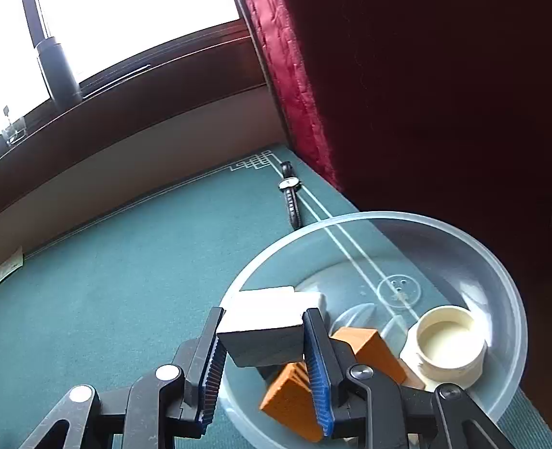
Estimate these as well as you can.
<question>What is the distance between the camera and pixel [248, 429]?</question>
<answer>13.8 cm</answer>
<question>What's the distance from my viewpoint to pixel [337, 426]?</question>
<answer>6.1 cm</answer>
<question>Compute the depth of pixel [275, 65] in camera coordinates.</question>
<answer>43.7 cm</answer>
